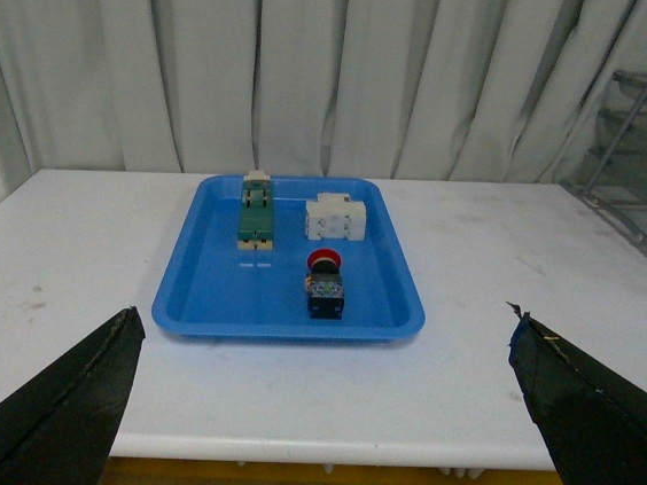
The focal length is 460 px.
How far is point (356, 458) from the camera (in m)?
0.36
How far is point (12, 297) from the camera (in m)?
0.50
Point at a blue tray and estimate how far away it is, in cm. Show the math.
Pixel: (212, 300)
Endpoints: (172, 254), (406, 262)
Size in pixels = sqrt((406 - 172)^2 + (262 - 254)^2) = 234 px
Physical size: about 26.4 cm
Depth = focal length * physical size / size in pixels = 460 * 26.4 / 234 = 51.9 cm
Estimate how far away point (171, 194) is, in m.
0.71
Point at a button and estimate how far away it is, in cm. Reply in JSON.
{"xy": [325, 283], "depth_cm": 47.4}
